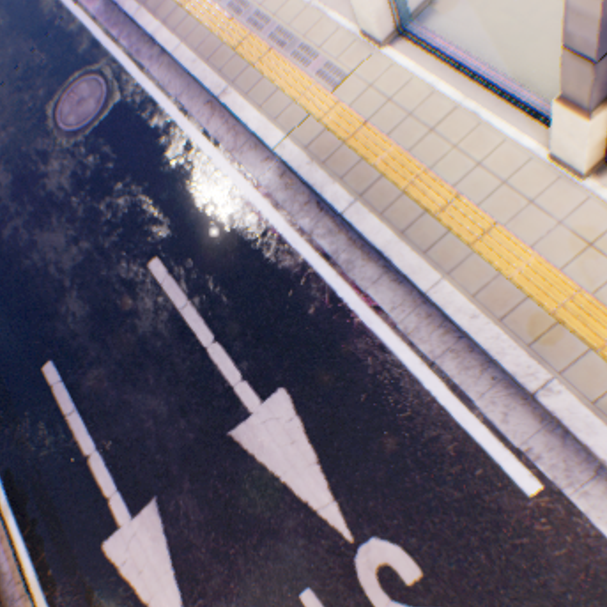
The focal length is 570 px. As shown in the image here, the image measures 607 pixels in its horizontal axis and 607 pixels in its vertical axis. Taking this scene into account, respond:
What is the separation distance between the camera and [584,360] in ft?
16.7

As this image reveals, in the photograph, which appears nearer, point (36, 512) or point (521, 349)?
point (521, 349)

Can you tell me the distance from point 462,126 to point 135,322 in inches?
176

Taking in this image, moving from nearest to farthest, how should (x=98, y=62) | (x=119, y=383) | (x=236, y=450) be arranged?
1. (x=236, y=450)
2. (x=119, y=383)
3. (x=98, y=62)

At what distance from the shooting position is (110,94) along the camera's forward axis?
30.2ft

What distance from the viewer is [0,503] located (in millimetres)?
6983

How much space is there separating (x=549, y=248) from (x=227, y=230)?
3.67 meters

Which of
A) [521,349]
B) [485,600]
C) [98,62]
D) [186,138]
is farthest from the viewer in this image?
[98,62]

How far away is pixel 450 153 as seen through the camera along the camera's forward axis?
6321 millimetres

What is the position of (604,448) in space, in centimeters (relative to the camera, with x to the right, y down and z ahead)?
(239, 120, 478)

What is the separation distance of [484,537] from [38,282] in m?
6.91

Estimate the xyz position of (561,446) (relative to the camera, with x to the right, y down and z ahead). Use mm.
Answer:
(2193, 1262, 5061)

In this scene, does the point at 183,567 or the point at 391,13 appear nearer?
the point at 183,567

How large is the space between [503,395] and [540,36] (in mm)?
3769

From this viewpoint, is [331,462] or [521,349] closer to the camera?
[521,349]

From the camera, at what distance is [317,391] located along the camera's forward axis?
6.04 meters

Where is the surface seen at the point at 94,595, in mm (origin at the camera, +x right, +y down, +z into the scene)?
(-2423, 3391, 6017)

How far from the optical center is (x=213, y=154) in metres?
7.87

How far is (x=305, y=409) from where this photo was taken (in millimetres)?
6007

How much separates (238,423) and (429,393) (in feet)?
6.85

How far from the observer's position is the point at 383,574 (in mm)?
5129

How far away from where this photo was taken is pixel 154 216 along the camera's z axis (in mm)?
7856

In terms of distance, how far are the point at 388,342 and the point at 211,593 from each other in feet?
10.5
